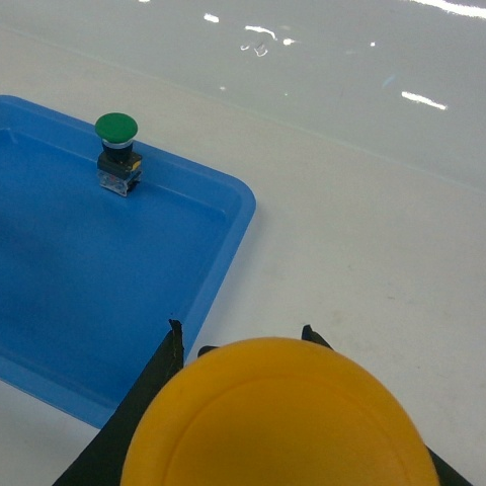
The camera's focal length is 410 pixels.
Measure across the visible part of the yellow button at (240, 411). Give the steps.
Physical size ≈ 4.6 cm
Endpoints: (145, 411), (405, 411)
Size in the image = 405 - 145 = 260 px
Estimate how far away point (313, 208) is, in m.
0.443
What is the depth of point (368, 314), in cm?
37.1
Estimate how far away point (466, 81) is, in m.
0.462
